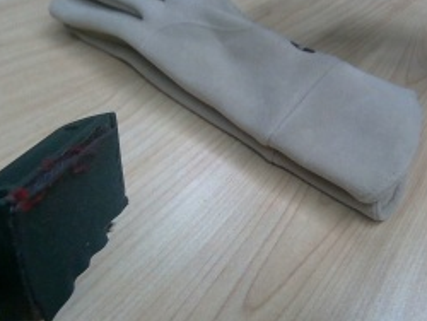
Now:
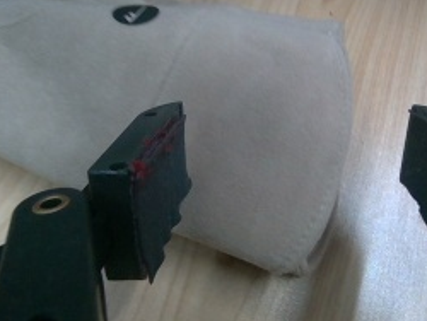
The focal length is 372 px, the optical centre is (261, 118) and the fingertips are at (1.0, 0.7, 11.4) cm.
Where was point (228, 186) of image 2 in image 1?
[342, 146]
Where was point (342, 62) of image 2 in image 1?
[418, 112]
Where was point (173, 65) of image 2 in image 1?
[322, 77]
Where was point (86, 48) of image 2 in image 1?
[272, 54]
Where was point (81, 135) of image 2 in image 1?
[258, 99]
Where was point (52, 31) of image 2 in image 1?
[253, 40]
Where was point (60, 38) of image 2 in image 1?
[258, 45]
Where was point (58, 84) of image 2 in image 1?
[249, 70]
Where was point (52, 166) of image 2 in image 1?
[238, 111]
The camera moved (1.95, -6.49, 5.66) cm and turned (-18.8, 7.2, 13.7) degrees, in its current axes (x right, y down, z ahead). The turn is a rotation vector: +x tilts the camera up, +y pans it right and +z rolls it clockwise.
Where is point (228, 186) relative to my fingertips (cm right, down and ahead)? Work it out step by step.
In image 1: (342, 146)
Lens distortion: small
Without the rotation = (342, 146) rotated by (18.8, -7.2, -13.7) degrees = (286, 8)
Shift in y = 8 - 186 = -178 px
Pixels from centre = 8 - 118 = -110 px
Depth = (focal length · move down - pixels from centre · move ahead) / shift = (372 · (-6.49) - (-110) · 5.66) / (-178) = (-2414.28 - (-622.6)) / (-178) = -1791.68 / (-178) = 10.1 cm
Right of the camera = (x - centre x) · depth / focal length = (228 - 261) · 10.1 / 372 = -0.9 cm
Down from the camera = (y - centre y) · depth / focal length = (186 - 118) · 10.1 / 372 = 1.8 cm
Offset = (right, down, depth) - fingertips = (-0.9, 1.8, 10.1) - (1.0, 0.7, 11.4) = (-1.9, 1.1, -1.3) cm
Would the fingertips close on that exact spot? yes
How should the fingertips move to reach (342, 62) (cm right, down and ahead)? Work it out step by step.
In image 1: (418, 112)
Lens distortion: small
Without the rotation = (418, 112) rotated by (18.8, -7.2, -13.7) degrees = (354, -45)
Shift in y = -45 - 62 = -107 px
Pixels from centre = -45 - 118 = -163 px
Depth = (focal length · move down - pixels from centre · move ahead) / shift = (372 · (-6.49) - (-163) · 5.66) / (-107) = (-2414.28 - (-922.58)) / (-107) = -1491.7 / (-107) = 13.9 cm
Right of the camera = (x - centre x) · depth / focal length = (342 - 261) · 13.9 / 372 = 3.0 cm
Down from the camera = (y - centre y) · depth / focal length = (62 - 118) · 13.9 / 372 = -2.1 cm
Offset = (right, down, depth) - fingertips = (3.0, -2.1, 13.9) - (1.0, 0.7, 11.4) = (2.0, -2.8, 2.5) cm
Would the fingertips close on that exact spot? no
